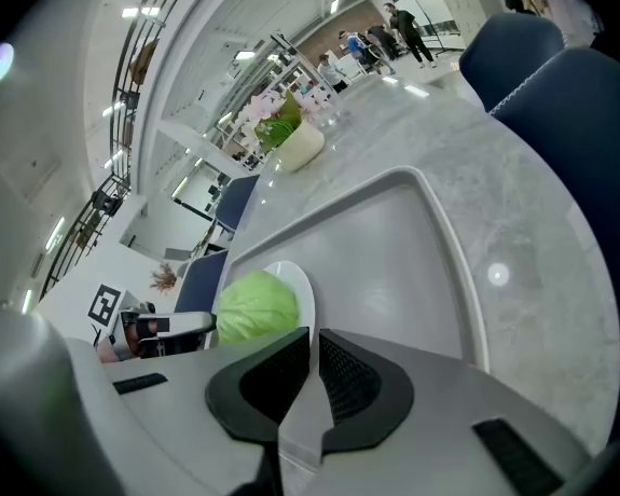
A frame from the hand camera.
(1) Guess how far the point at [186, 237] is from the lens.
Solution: 406 centimeters
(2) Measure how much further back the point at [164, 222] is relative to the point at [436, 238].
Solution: 358 centimeters
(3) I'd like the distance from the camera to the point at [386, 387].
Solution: 4 centimeters
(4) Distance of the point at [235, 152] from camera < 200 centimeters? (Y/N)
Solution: N
